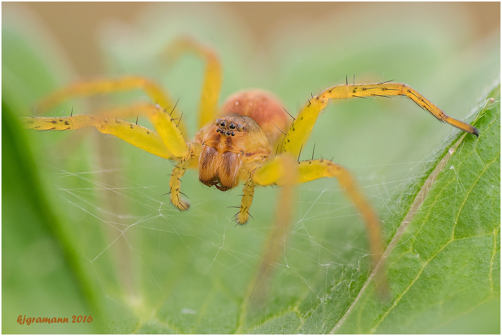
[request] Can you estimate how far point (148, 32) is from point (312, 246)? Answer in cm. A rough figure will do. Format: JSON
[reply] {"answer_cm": 2}
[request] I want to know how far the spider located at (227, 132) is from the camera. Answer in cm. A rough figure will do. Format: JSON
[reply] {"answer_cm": 2}
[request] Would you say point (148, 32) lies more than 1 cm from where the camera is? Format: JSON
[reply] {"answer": true}
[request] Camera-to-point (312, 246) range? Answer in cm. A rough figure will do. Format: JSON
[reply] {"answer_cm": 2}
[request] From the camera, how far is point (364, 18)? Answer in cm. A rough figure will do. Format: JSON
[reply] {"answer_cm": 3}
